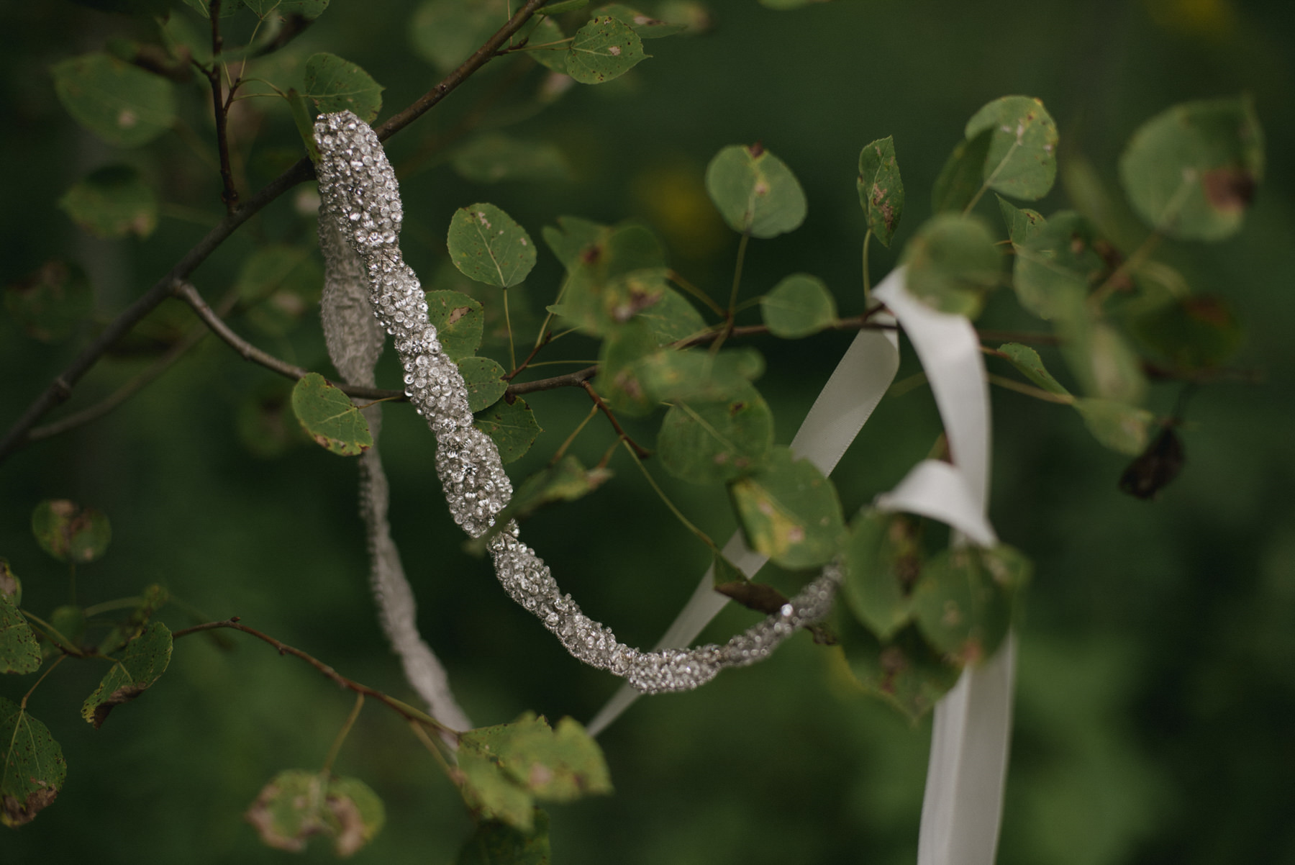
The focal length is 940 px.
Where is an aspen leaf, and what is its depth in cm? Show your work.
Position in the image: (116, 98)
Opposite edges: (51, 70), (173, 123)
Size in the image = √((173 - 51)² + (123 - 70)²) = 133 px
Actual size ≈ 5.9 cm
Distance from the camera = focal length · actual size / size in the image = 940 · 5.9 / 133 = 41.7 cm
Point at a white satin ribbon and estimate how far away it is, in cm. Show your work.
Position in the image: (809, 445)
Opposite edges: (596, 733), (899, 270)
Size in the image = √((899 - 596)² + (733 - 270)²) = 553 px
Actual size ≈ 18.1 cm
Distance from the camera = focal length · actual size / size in the image = 940 · 18.1 / 553 = 30.8 cm
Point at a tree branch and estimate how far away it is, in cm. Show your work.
Position in the image: (326, 671)
Opposite edges: (181, 630), (459, 733)
Size in the image = √((459 - 181)² + (733 - 630)²) = 296 px
Actual size ≈ 9.0 cm
Distance from the camera = focal length · actual size / size in the image = 940 · 9.0 / 296 = 28.6 cm
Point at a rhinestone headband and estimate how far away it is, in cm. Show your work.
Position in the image: (475, 453)
Opposite edges: (315, 122), (688, 686)
Size in the image = √((688 - 315)² + (686 - 122)²) = 676 px
Actual size ≈ 21.6 cm
Distance from the camera = focal length · actual size / size in the image = 940 · 21.6 / 676 = 30.0 cm
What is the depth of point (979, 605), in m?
0.232
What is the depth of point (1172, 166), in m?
0.223
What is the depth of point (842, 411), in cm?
30.7
